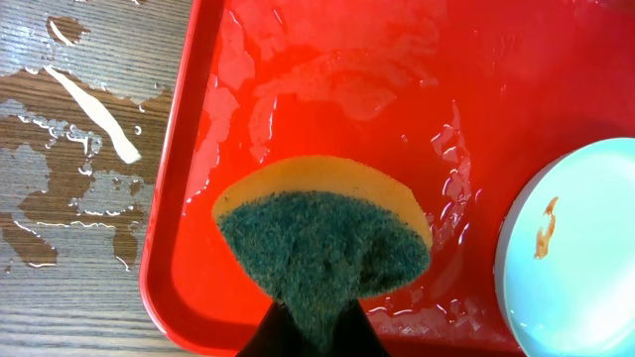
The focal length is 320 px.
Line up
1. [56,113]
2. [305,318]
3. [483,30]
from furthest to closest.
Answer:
[483,30], [56,113], [305,318]

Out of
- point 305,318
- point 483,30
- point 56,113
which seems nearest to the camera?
point 305,318

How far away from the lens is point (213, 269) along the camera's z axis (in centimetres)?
19.8

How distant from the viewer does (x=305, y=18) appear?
0.20 metres

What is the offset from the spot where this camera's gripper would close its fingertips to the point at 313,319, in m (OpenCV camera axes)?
(0.000, -0.003, -0.025)

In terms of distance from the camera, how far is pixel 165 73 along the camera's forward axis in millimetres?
188

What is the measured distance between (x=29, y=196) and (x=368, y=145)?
0.20 metres

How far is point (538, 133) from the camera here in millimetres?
236

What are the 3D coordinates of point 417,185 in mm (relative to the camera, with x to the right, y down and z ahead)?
(68, 4, 221)

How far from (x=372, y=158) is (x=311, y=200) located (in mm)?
146

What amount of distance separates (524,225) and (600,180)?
7.5cm

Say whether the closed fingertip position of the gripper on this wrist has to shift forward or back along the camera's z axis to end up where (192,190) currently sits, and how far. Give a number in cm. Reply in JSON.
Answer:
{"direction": "forward", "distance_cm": 9.7}

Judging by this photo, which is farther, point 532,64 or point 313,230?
point 532,64

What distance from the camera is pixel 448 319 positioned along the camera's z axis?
233 millimetres

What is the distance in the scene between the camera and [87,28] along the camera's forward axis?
0.18 meters

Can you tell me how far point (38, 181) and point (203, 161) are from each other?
0.09m

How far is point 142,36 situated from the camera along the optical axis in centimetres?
18.4

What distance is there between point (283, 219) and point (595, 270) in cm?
29.7

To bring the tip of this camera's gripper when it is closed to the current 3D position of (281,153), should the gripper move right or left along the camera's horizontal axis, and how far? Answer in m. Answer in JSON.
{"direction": "left", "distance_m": 0.022}

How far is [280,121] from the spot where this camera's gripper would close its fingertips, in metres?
0.13

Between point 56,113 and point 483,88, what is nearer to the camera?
point 56,113

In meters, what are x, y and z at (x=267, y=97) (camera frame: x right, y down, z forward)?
(-0.031, -0.050, 0.198)

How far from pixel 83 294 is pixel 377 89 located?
0.22 m

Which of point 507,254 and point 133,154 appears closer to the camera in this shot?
point 133,154

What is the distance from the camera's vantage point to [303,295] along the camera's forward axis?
2.85 inches

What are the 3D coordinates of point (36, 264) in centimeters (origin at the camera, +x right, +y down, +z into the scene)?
(-16.0, 4.8, 18.1)

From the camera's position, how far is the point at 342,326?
0.212ft
